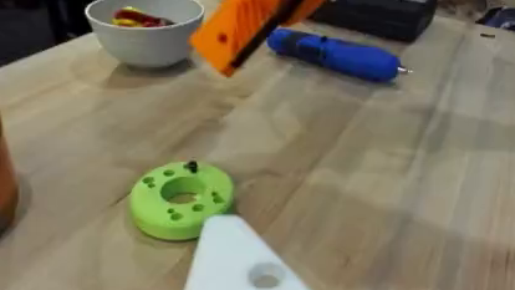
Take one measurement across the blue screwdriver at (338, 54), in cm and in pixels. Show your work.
Real size ≈ 4.4 cm
Opposite edges: (335, 70), (341, 40)
Size in pixels = √((341 − 335)² + (70 − 40)²) = 31 px
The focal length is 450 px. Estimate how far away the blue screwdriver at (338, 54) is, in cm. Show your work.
Depth = focal length × real size ÷ size in pixels = 450 × 4.4 ÷ 31 = 63.9 cm
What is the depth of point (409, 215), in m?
0.43
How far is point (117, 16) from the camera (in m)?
0.61
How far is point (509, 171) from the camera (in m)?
0.50
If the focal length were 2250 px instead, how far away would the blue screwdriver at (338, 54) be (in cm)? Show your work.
Depth = focal length × real size ÷ size in pixels = 2250 × 4.4 ÷ 31 = 319.4 cm
